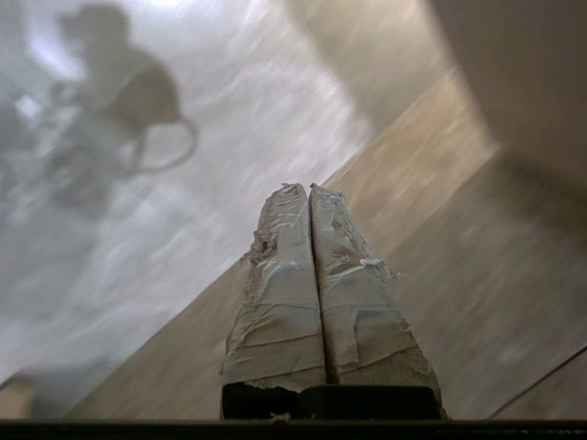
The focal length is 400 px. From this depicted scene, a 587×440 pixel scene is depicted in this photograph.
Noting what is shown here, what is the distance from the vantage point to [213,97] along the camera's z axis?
1.727 feet

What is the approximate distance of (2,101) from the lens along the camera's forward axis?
0.45 meters

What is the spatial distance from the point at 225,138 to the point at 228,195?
0.09 meters

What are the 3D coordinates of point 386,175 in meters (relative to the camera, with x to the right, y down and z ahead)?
(0.145, -0.071, 0.629)

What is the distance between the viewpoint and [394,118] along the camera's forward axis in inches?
26.42

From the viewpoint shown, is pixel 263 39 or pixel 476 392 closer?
pixel 476 392

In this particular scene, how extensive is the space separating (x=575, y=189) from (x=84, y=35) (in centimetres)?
55.5

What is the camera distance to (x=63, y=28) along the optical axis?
0.42m

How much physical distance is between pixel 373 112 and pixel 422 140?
0.09 metres

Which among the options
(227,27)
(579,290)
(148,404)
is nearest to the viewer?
(579,290)

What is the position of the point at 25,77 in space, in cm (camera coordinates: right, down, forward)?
(-31.1, -16.6, 43.9)

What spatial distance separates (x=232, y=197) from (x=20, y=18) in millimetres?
339

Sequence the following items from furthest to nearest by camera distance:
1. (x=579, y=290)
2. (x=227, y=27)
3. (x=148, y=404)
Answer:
(x=148, y=404) > (x=227, y=27) > (x=579, y=290)

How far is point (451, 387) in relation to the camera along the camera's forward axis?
38.2 centimetres

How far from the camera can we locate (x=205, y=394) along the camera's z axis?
2.004ft

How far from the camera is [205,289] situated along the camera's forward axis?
70.6cm

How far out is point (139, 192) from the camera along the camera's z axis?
56.2 centimetres

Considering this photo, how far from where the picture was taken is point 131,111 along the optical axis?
499 mm

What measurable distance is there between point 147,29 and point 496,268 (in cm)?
47.9

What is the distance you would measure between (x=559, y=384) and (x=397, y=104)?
46.4cm

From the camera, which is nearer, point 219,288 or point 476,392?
point 476,392

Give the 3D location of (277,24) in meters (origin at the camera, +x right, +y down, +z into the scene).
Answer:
(-0.022, -0.260, 0.521)

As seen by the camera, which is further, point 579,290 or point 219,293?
point 219,293
